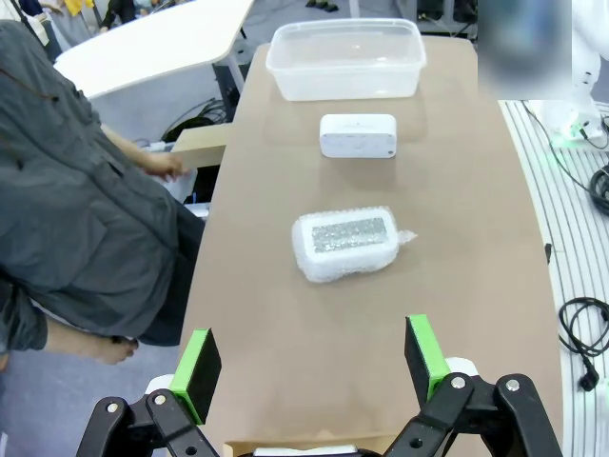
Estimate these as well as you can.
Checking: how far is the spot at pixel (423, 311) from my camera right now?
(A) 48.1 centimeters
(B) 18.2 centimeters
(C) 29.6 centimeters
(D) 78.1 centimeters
A
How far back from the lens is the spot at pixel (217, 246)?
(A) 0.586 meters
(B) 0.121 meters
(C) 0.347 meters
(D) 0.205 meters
A
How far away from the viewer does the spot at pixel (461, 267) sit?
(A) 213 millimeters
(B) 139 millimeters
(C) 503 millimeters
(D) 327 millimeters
C
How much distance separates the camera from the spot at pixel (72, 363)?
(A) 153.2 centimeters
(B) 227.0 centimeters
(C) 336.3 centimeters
A
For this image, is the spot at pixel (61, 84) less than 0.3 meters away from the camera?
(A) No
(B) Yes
A
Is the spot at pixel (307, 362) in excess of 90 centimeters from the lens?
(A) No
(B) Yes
A
